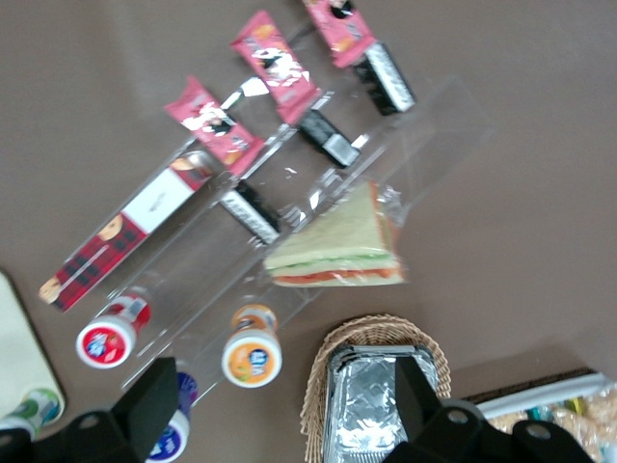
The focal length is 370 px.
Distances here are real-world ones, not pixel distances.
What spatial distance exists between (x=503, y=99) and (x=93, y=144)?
602 millimetres

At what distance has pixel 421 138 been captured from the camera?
22.00 inches

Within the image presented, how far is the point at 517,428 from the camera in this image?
9.1 cm

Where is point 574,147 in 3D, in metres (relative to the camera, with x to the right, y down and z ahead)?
(0.418, -0.136, 0.588)

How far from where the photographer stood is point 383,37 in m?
0.522

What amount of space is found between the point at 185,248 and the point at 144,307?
0.373 ft

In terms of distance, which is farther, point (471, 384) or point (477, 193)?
point (471, 384)

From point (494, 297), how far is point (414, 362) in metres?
0.573

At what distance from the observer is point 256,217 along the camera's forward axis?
0.415 m

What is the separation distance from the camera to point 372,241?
326mm

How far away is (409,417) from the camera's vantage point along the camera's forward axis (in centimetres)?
11.6

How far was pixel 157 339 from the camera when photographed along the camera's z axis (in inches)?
22.83

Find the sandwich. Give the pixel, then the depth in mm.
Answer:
(338, 250), 340 mm

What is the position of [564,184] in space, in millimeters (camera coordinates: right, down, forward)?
(410, -77, 600)

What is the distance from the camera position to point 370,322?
58.4cm

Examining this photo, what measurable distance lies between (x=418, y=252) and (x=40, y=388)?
0.633 m

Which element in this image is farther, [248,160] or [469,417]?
[248,160]

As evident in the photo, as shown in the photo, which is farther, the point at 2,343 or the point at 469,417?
the point at 2,343
